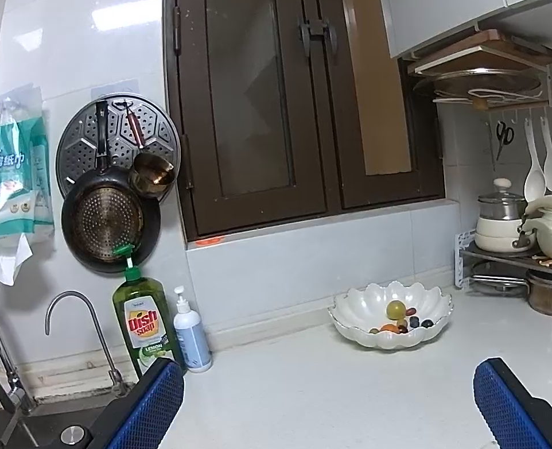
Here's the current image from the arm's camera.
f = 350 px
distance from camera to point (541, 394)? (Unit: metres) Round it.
Roughly 0.41m.
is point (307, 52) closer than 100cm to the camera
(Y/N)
Y
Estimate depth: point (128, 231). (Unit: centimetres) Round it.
Roughly 70cm.
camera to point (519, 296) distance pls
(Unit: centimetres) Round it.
I'd say 78cm.
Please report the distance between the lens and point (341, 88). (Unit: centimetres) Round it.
It's roughly 90cm from the lens.
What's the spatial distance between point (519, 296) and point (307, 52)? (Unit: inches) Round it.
I get 34in.
